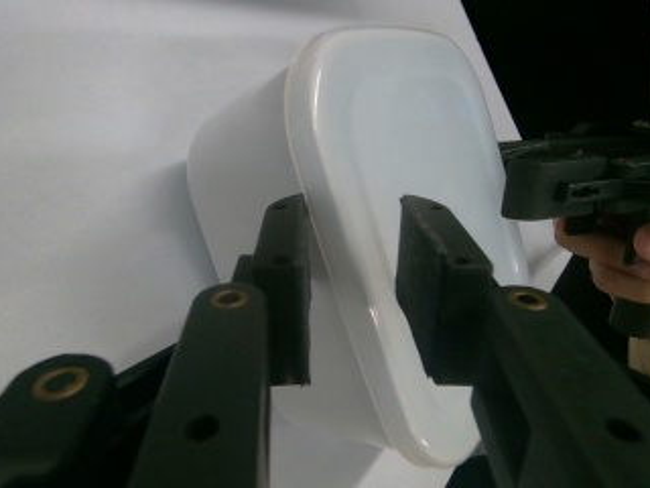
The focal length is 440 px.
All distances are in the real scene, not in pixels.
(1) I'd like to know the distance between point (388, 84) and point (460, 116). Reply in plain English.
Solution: Going straight from point (388, 84) to point (460, 116) covers 4.9 cm.
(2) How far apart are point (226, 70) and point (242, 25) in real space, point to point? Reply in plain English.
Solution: Going straight from point (226, 70) to point (242, 25) covers 3.2 cm.
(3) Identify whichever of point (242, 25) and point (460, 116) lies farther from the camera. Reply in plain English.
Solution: From the camera's viewpoint, the farther of point (242, 25) and point (460, 116) is point (242, 25).
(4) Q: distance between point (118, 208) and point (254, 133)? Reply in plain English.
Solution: Point (118, 208) and point (254, 133) are 5.2 cm apart.
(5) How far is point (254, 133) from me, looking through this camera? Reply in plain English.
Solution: From where the picture was taken, point (254, 133) is about 12.4 cm away.
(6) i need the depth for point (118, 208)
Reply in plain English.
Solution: The z-distance from the camera to point (118, 208) is 13.9 cm.
